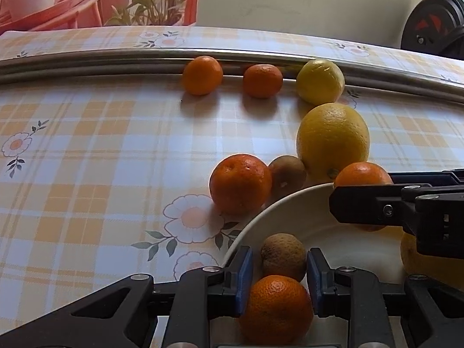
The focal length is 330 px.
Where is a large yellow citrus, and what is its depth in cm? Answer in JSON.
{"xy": [333, 133], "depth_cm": 21.4}
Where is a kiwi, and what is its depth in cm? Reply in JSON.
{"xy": [287, 171], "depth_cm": 21.5}
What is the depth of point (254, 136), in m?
0.268
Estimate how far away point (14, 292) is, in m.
0.136
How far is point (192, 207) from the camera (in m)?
0.208
